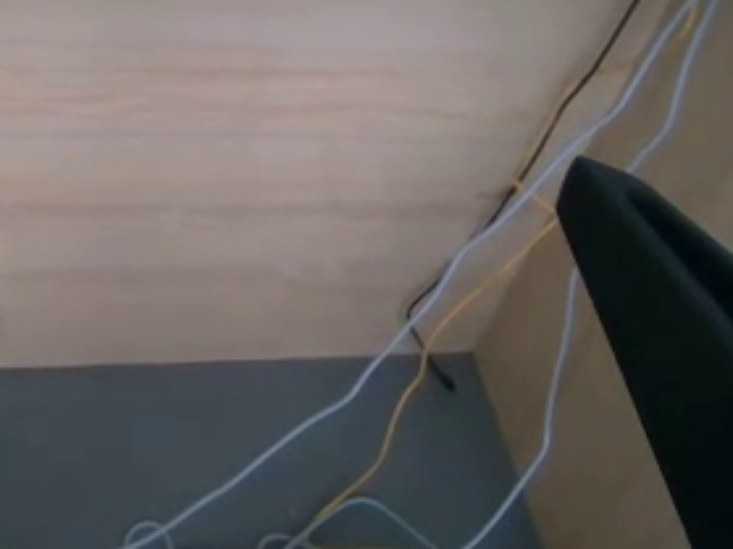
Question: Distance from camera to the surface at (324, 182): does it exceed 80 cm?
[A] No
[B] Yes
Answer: B

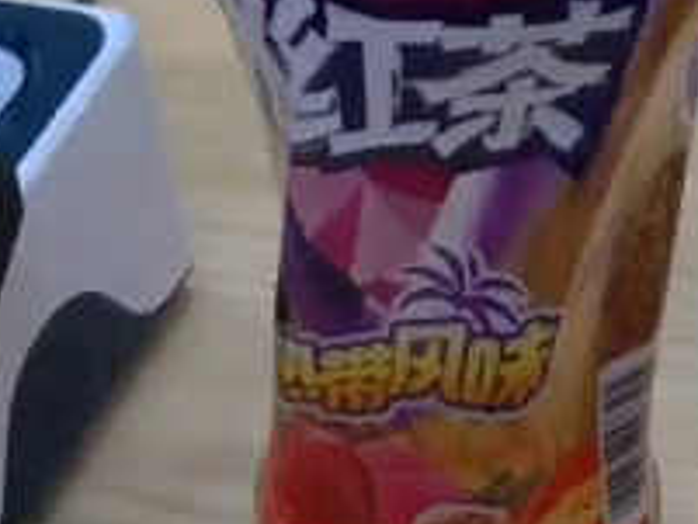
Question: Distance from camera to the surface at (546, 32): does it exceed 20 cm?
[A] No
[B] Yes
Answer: A

